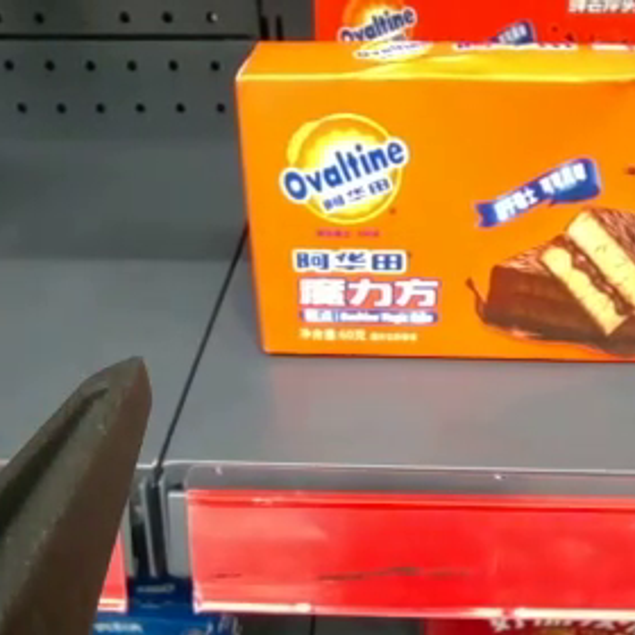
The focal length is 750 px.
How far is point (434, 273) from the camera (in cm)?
25.6
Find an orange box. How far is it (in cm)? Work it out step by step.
Location: (520, 196)
Edges: (530, 356), (535, 46)
Size in pixels = √((535 - 530)² + (356 - 46)²) = 310 px
True size ≈ 10.5 cm
Depth = focal length · true size / size in pixels = 750 · 10.5 / 310 = 25.4 cm
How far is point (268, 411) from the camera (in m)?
0.258
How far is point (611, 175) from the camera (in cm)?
23.6
